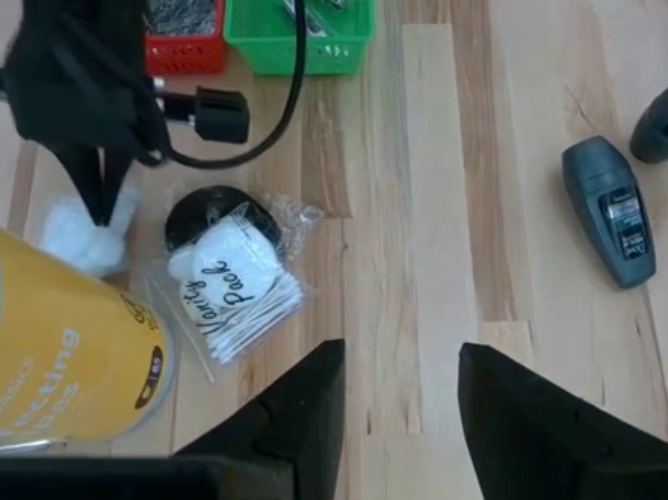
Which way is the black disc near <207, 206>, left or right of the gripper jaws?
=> left
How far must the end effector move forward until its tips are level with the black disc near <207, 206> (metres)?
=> 0.275 metres
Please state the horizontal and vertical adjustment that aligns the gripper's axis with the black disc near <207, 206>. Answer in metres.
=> 0.125 metres left, 0.028 metres down
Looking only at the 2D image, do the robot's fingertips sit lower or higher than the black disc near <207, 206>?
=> lower
